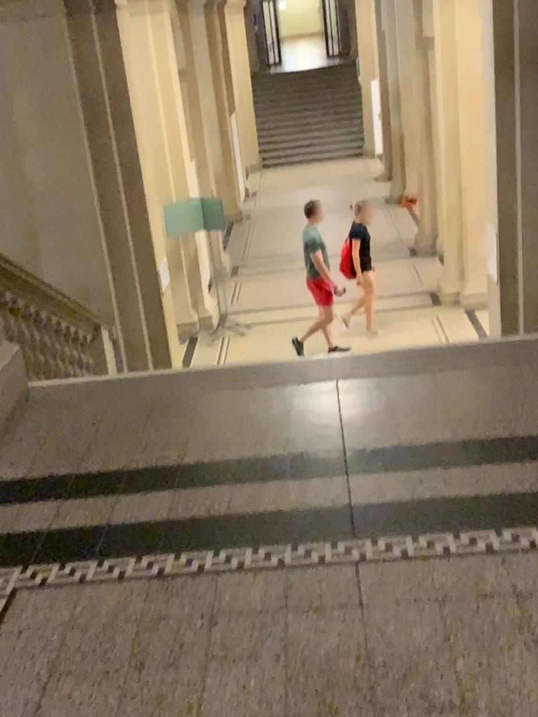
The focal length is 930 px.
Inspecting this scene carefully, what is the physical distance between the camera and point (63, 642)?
248cm

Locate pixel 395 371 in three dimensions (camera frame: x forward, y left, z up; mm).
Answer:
(4023, -543, -56)

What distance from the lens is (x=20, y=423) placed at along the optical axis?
12.8ft

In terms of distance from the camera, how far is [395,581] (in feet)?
8.43

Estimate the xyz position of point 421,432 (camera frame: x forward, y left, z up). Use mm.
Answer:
(3470, -564, -275)

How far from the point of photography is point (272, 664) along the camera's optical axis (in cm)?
231

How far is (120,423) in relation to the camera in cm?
384

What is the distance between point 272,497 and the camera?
10.4ft

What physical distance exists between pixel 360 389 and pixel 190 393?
2.44ft

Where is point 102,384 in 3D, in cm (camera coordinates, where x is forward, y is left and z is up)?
(428, 77, -12)

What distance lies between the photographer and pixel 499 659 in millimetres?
2233

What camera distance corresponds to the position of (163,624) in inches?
98.7

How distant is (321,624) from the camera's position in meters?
2.43
